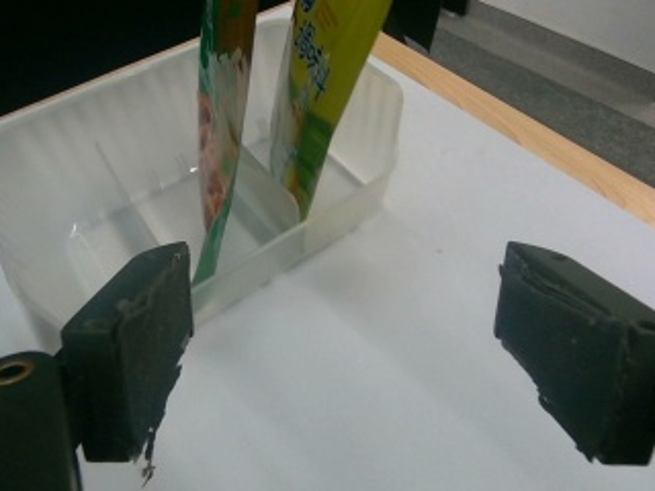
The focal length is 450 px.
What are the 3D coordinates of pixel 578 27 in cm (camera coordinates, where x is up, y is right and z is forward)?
(71.7, 82.2, 149.1)

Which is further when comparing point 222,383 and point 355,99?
point 355,99

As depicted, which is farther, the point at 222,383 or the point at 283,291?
the point at 283,291

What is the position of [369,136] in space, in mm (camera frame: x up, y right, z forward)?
(79, 30, 321)

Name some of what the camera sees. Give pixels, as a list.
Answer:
- clear tray (27, 174)

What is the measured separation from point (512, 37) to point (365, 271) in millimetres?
1696

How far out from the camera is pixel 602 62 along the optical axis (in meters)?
1.48

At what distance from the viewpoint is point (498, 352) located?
0.27 meters

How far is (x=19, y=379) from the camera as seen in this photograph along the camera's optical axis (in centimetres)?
5.9

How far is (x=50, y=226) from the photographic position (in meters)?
0.30

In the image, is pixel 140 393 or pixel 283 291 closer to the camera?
pixel 140 393

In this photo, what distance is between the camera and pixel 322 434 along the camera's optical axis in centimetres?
24.1

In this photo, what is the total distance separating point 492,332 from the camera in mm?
276

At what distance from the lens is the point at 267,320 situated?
280mm

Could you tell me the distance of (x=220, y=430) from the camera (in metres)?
0.24

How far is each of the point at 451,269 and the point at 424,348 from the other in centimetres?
6.2

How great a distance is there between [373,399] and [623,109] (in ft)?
5.08

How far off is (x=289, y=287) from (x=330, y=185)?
0.10 meters
